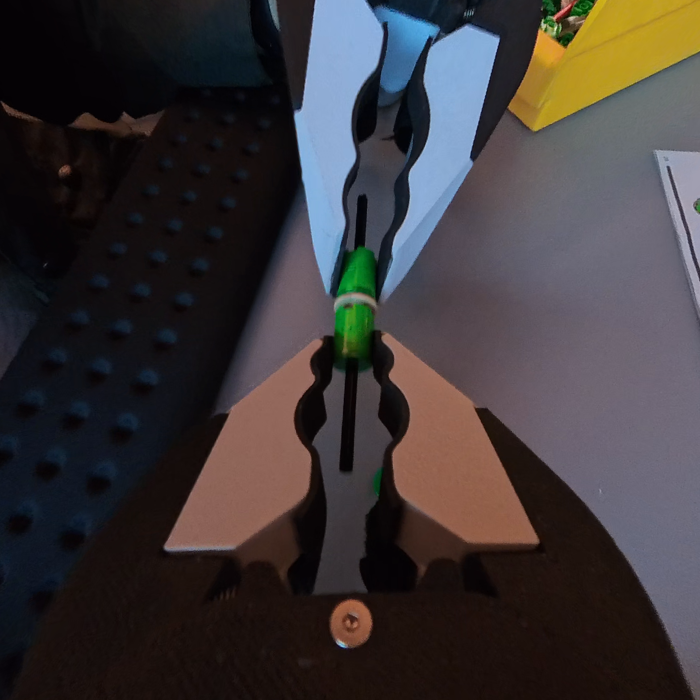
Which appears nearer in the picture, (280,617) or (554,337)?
(280,617)

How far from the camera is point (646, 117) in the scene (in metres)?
0.262

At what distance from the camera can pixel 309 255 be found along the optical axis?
0.724 feet

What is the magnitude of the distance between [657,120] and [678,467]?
24.4 centimetres

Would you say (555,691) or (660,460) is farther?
(660,460)

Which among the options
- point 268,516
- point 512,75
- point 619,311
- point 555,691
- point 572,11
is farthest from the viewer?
point 572,11

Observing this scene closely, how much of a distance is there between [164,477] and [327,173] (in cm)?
11.4

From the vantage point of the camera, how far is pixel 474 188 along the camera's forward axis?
0.239 m

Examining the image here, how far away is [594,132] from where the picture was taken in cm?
25.7

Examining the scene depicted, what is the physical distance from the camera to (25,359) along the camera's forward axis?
0.174 m

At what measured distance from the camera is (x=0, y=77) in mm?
280

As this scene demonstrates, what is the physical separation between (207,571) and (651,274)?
0.263 m

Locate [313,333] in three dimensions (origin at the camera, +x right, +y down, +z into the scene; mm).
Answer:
(-20, -8, 200)

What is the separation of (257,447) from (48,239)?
211 millimetres

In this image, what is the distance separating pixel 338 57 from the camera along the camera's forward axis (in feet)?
0.436

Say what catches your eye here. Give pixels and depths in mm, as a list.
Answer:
- axle [348, 422]: 128 mm

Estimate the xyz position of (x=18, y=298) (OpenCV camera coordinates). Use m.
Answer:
(-0.233, -0.034, 0.261)

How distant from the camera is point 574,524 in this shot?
0.064 m
